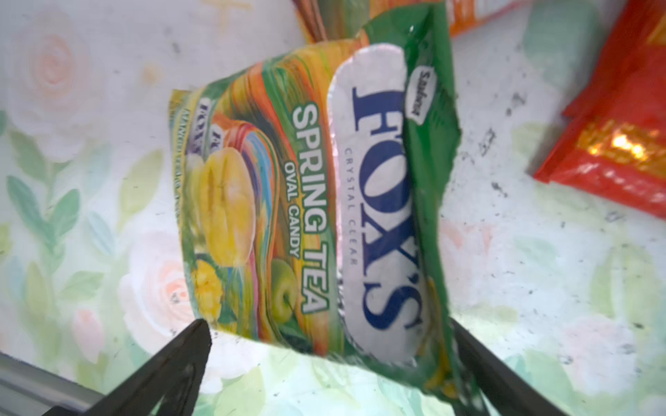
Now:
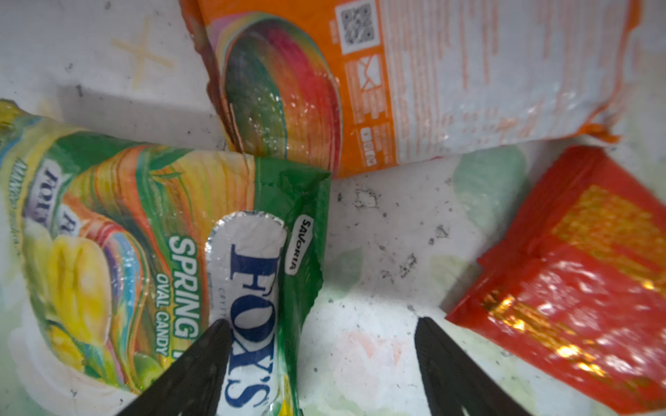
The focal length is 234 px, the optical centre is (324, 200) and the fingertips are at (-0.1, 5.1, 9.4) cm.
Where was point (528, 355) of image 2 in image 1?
[642, 205]
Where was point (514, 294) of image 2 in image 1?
[613, 118]
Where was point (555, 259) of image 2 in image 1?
[655, 65]
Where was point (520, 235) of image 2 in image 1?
[611, 62]
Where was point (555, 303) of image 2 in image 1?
[662, 113]
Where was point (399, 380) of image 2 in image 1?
[493, 269]
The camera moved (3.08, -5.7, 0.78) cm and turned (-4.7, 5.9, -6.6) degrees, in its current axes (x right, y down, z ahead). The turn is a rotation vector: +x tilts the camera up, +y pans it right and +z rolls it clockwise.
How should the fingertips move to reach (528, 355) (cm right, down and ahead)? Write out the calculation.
Same point in image 1: (642, 205)
Lens distortion: small
With the camera's turn undone = (642, 205) rotated by (4.7, -5.9, 6.6) degrees = (579, 217)
Disparity in y = 217 − 355 = -138 px
Pixels from centre = 217 − 200 = 17 px
Depth = (focal length × move down − pixels from centre × move ahead) ÷ disparity = (234 × (-5.7) − 17 × 0.78) ÷ (-138) = (-1333.8 − 13.26) ÷ (-138) = -1347.06 ÷ (-138) = 9.8 cm
Right of the camera ≈ 8.6 cm
Down from the camera ≈ 6.2 cm
Offset = (right, down, depth) − fingertips = (8.6, 6.2, 9.8) − (-0.1, 5.1, 9.4) = (8.7, 1.1, 0.4) cm
Between the fingers? no
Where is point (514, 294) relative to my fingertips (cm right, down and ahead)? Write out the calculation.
Same point in image 1: (613, 118)
Lens distortion: small, but non-square pixels can throw off triangulation
Depth by eye ≈ 9.1 cm
Right of the camera ≈ 7.4 cm
Down from the camera ≈ 3.4 cm
Offset = (right, down, depth) − fingertips = (7.4, 3.4, 9.1) − (-0.1, 5.1, 9.4) = (7.5, -1.7, -0.3) cm
Between the fingers? no
